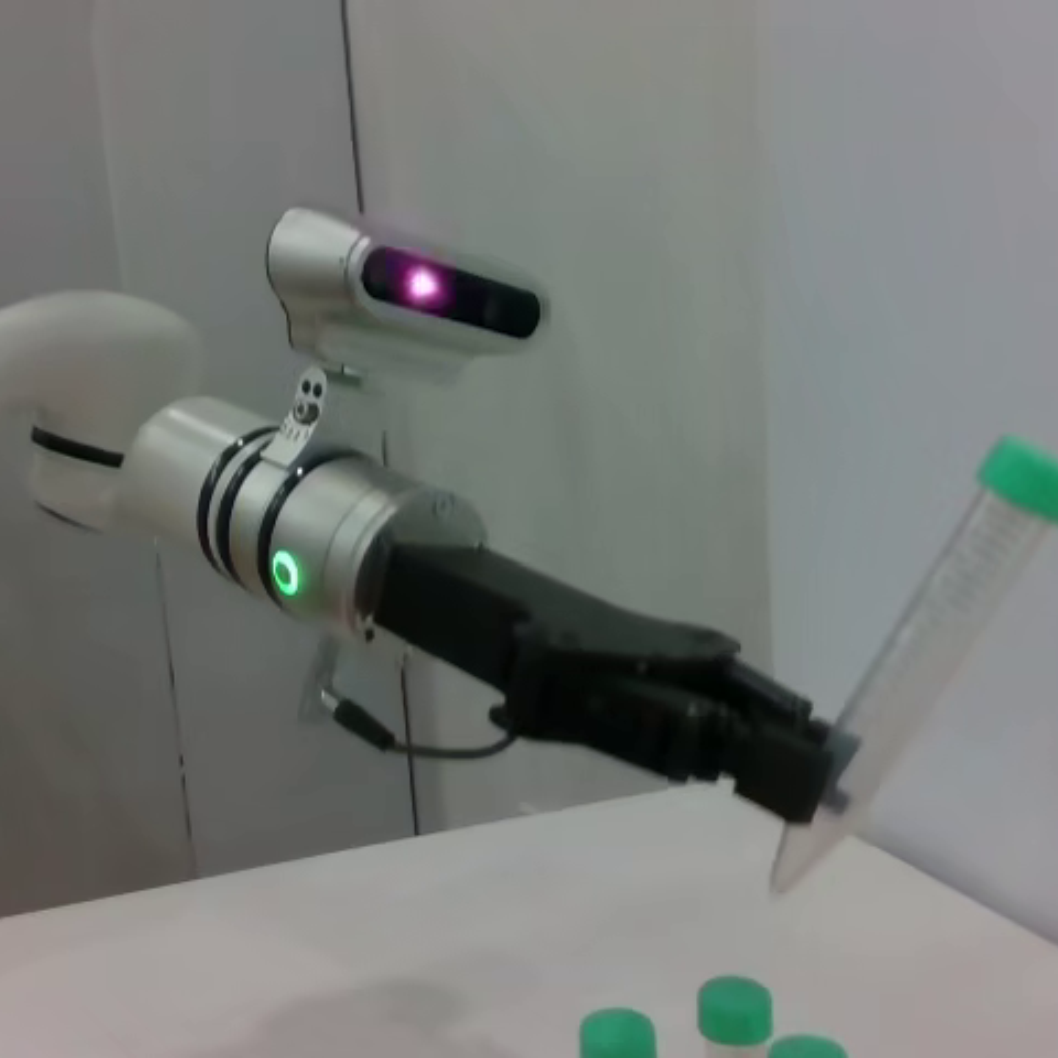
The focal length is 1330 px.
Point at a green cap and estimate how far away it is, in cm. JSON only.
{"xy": [735, 1003], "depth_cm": 39.5}
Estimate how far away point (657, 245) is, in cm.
129.2
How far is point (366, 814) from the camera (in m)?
2.30
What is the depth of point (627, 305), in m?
1.36
